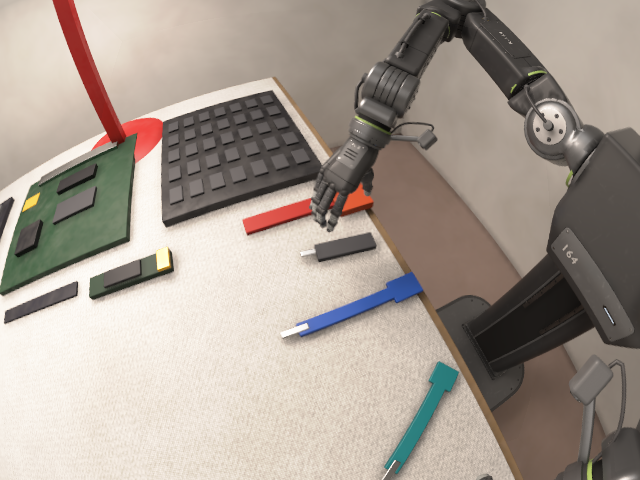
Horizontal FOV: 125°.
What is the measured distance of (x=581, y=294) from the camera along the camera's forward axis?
329mm

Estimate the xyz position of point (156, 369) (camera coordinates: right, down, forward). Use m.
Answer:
(-0.294, 0.233, 0.435)

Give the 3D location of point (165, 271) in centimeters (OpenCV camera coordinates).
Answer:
(-31.5, 6.4, 53.9)

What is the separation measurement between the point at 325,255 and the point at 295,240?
7.6 cm

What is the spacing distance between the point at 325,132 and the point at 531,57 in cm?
153.7

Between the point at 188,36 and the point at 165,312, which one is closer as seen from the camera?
the point at 165,312

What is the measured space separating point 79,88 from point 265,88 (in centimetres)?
93.6

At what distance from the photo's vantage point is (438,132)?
163.8 centimetres

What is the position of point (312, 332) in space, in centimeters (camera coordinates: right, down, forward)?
(-1.3, 15.6, 47.8)

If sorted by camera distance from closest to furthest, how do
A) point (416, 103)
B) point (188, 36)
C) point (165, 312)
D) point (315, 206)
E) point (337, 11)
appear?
point (315, 206)
point (165, 312)
point (188, 36)
point (337, 11)
point (416, 103)

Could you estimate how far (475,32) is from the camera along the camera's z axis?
36.7 centimetres

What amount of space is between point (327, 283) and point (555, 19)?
1292mm

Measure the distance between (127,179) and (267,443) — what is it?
2.428ft

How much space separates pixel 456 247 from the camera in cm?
145.1

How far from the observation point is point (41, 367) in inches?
15.73

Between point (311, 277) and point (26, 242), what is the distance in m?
0.835

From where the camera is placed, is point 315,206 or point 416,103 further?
point 416,103

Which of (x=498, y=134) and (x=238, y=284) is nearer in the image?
(x=238, y=284)

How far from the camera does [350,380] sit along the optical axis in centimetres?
43.8

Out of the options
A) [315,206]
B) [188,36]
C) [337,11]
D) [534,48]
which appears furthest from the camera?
[337,11]

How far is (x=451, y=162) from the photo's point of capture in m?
1.629

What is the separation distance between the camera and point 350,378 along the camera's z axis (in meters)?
0.440

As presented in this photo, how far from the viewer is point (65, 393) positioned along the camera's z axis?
0.380 m
